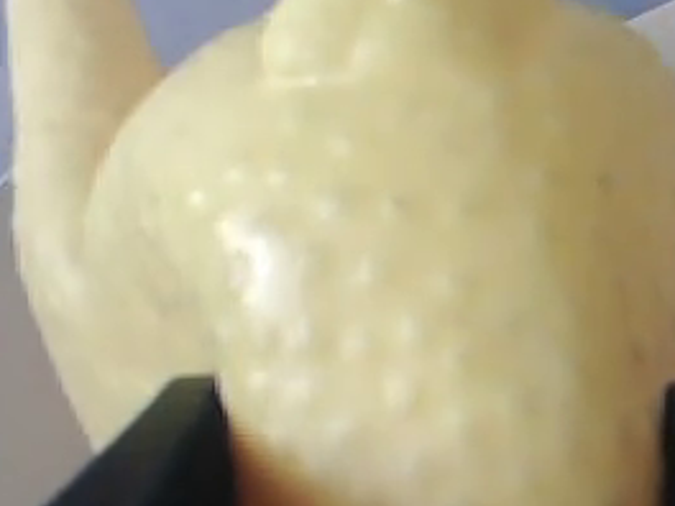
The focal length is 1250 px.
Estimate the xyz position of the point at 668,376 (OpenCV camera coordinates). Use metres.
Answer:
(0.029, 0.011, 0.111)

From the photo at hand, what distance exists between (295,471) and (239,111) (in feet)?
0.105

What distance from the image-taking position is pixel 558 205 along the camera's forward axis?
10.6 cm

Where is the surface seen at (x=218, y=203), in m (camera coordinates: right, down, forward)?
(-0.010, -0.004, 0.112)

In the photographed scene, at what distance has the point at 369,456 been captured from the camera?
0.106 meters

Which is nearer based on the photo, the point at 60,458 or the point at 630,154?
the point at 630,154

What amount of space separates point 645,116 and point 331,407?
0.129 feet

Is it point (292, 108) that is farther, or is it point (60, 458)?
point (60, 458)

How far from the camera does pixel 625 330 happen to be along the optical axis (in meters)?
0.107

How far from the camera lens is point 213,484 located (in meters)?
0.108

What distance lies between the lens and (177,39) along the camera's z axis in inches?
24.29

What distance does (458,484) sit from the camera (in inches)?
4.09

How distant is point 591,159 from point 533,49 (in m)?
0.011

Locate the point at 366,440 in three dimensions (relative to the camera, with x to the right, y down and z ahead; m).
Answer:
(0.003, 0.015, 0.106)

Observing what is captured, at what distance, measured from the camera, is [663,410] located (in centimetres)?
11.0

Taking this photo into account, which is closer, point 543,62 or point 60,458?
point 543,62

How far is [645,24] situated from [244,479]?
418 mm

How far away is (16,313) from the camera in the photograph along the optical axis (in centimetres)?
47.0

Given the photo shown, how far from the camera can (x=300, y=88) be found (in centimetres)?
11.1
